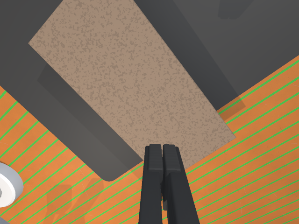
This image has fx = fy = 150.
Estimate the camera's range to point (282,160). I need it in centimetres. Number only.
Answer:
24.6
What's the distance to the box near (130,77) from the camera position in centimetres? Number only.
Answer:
16.6
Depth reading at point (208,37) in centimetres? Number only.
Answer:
19.3
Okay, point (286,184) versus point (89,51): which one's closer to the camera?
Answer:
point (89,51)
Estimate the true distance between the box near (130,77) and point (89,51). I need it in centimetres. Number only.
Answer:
5.1
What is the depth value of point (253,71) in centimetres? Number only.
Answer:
20.4
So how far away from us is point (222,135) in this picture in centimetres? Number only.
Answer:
18.4
